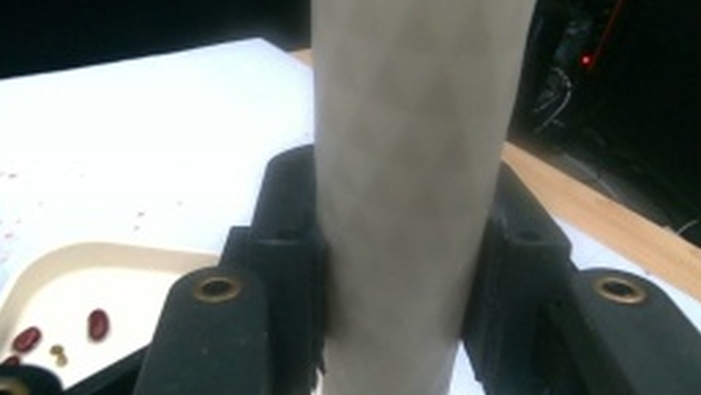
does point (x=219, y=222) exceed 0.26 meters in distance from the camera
yes
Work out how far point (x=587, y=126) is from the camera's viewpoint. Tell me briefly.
It's 1.916 meters away.
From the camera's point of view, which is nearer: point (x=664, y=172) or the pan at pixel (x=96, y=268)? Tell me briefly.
The pan at pixel (x=96, y=268).
